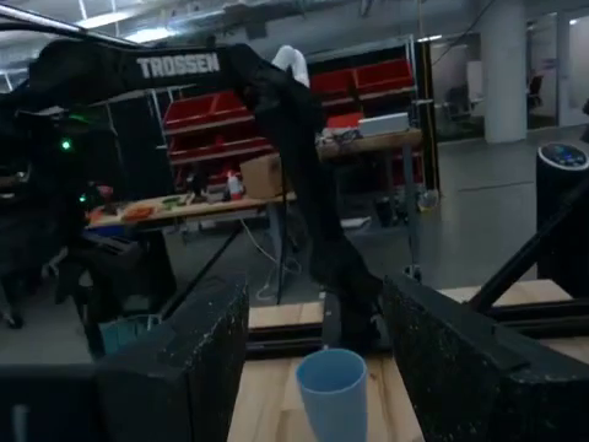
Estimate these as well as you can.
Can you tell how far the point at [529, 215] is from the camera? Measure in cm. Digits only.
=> 334.2
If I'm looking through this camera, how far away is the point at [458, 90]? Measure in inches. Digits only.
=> 191.5
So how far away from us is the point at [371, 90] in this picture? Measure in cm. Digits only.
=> 362.3
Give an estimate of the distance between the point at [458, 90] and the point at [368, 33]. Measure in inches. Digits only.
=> 51.9
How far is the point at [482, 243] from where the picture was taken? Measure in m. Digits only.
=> 2.954
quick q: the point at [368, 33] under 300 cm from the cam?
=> Nope
